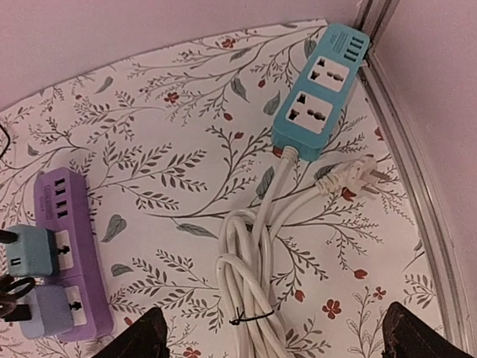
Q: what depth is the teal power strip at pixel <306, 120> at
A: 244 mm
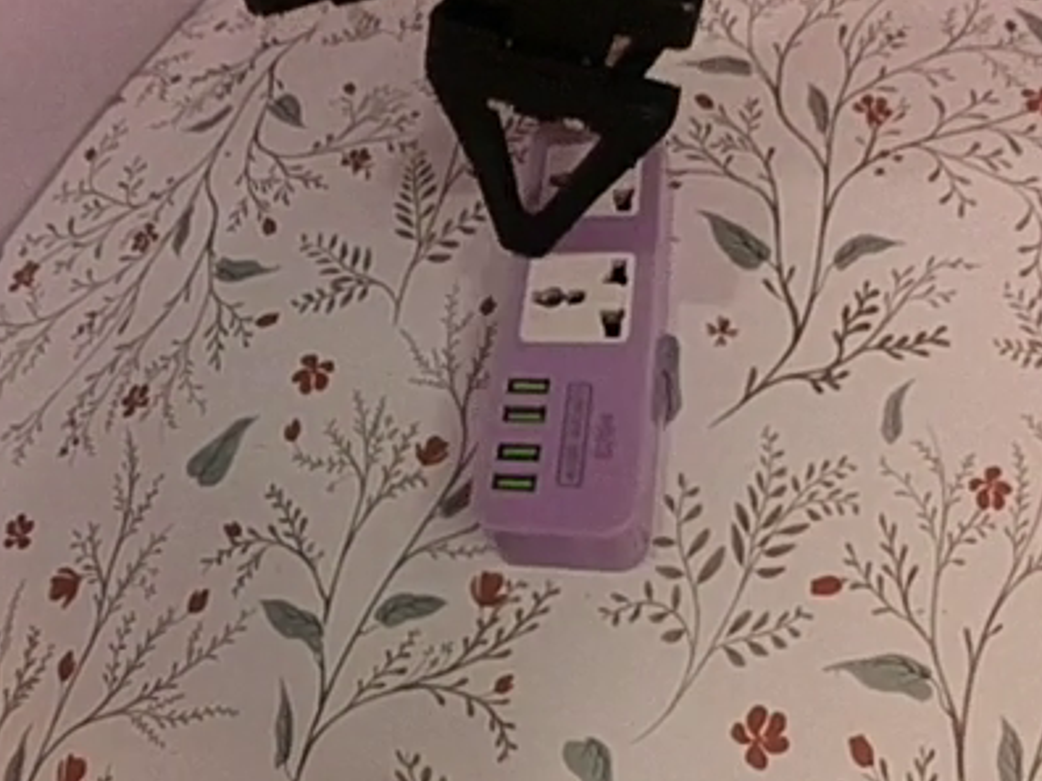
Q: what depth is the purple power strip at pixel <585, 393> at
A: 259 mm
